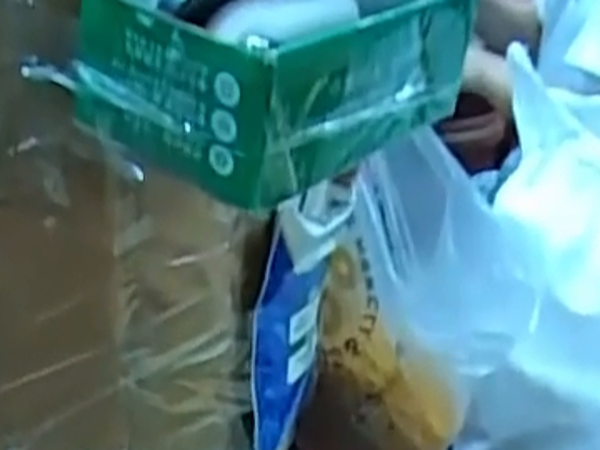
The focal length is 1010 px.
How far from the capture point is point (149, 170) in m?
0.376

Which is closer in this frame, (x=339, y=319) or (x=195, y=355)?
(x=195, y=355)

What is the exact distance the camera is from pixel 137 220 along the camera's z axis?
446 millimetres

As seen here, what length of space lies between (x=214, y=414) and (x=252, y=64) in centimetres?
23.7

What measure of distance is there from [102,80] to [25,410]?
15.1cm

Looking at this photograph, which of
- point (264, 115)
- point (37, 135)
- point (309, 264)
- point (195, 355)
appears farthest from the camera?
point (309, 264)

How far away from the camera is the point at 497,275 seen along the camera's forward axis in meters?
0.651

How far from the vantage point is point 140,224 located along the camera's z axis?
0.448 metres

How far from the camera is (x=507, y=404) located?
2.859 feet

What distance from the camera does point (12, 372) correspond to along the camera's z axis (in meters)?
0.417

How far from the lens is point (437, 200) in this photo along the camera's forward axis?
69.9 cm

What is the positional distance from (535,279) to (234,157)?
52.2 centimetres

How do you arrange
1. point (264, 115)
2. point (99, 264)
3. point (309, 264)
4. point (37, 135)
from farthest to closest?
point (309, 264) > point (99, 264) > point (37, 135) > point (264, 115)

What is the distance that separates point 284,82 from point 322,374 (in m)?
0.373

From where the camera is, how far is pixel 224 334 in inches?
19.78

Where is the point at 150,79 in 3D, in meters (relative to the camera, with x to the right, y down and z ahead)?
(-0.052, -0.051, 0.353)

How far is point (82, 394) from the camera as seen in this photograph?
44.5cm

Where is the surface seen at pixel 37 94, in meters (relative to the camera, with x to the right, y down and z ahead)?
(-0.101, -0.050, 0.388)

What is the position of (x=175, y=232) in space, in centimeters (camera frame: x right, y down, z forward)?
(-5.7, 0.3, 46.2)

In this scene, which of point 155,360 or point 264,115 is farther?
point 155,360

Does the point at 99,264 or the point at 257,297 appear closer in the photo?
the point at 99,264

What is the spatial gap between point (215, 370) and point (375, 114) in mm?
177

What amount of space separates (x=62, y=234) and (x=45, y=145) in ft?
0.131
